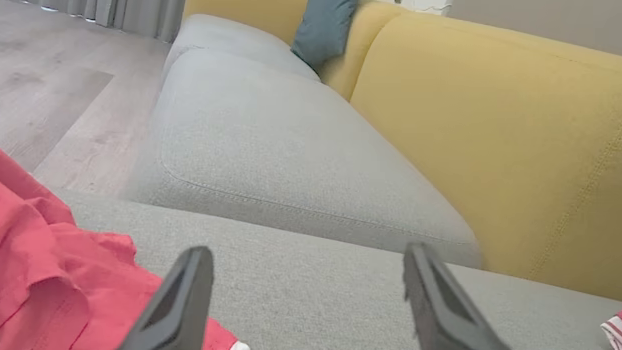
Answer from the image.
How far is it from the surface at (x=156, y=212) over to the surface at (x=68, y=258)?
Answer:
Estimated: 18.7 cm.
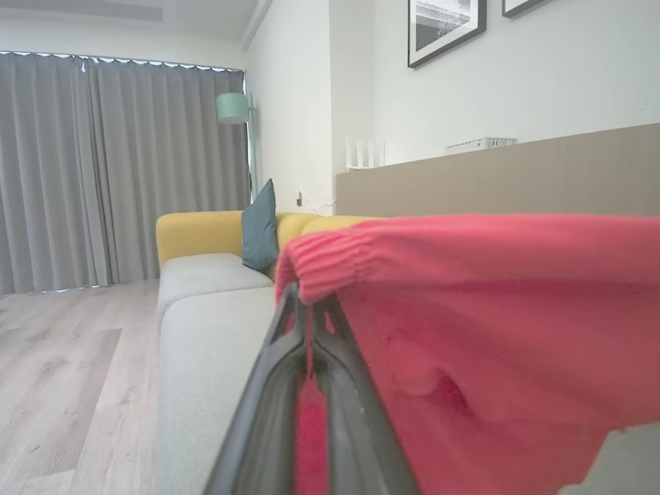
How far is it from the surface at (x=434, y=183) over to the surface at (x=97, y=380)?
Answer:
Estimated: 160.2 cm.
